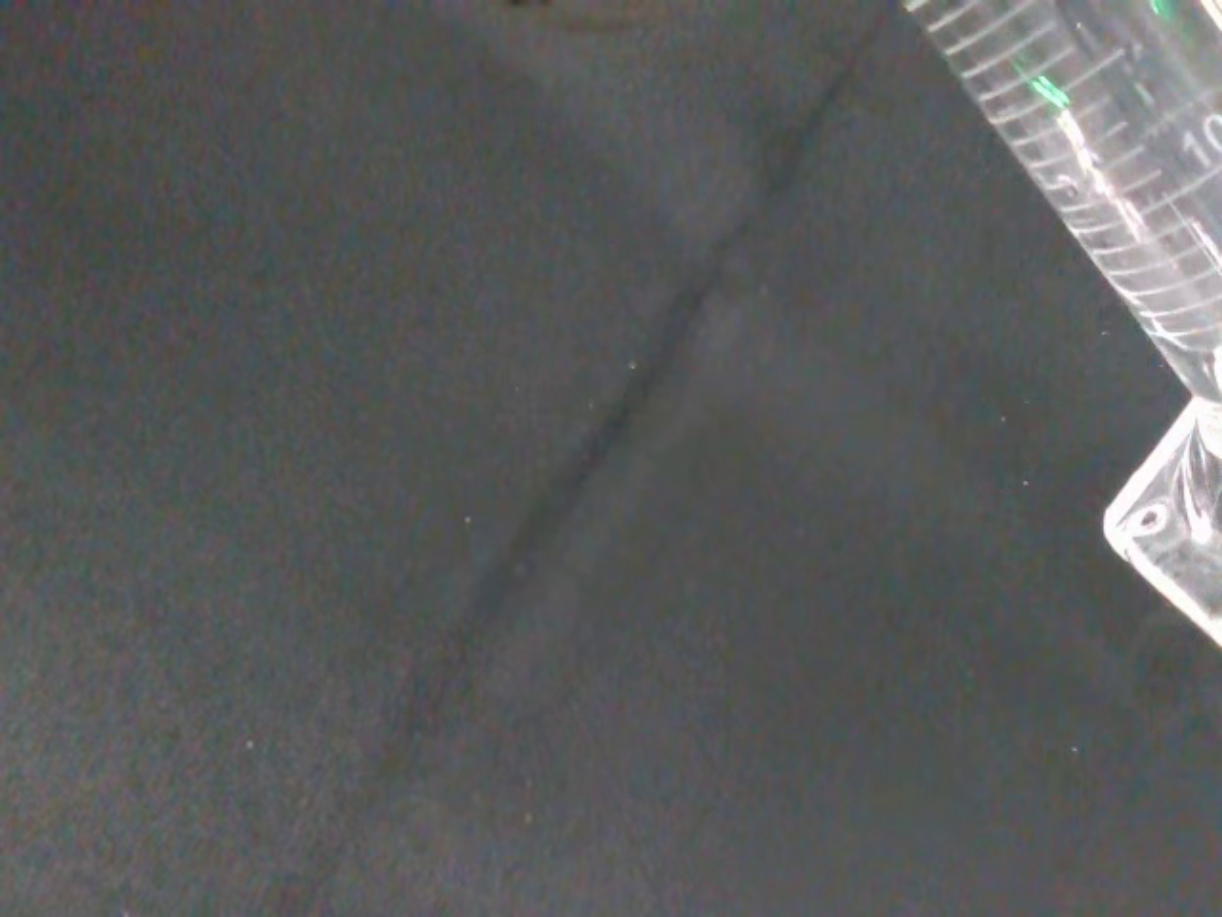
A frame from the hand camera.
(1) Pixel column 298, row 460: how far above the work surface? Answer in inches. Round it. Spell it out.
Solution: Zero inches.
